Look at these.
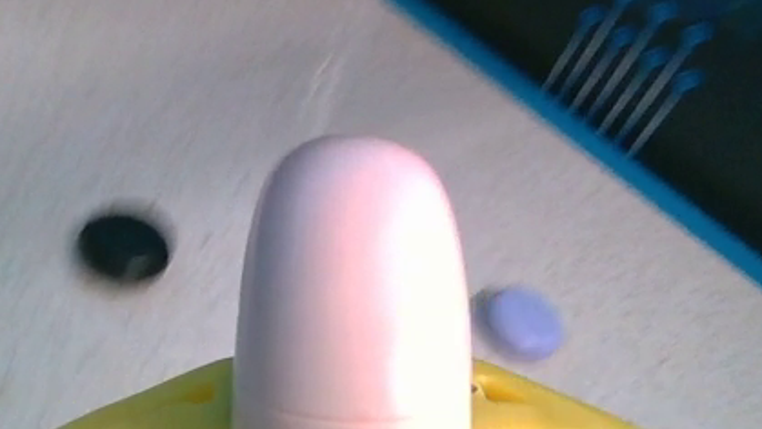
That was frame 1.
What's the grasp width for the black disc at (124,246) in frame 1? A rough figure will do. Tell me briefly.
Something like 5 cm.
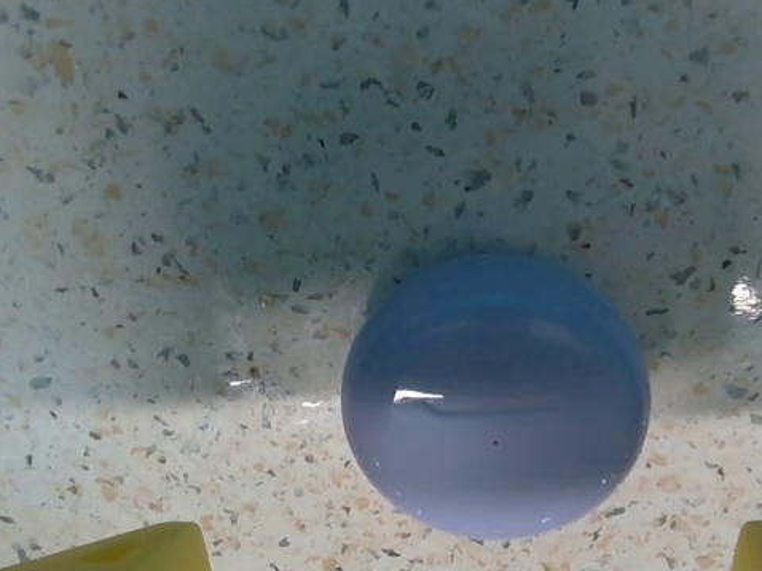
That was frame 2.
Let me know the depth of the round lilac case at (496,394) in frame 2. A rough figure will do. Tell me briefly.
Depth: 9 cm.
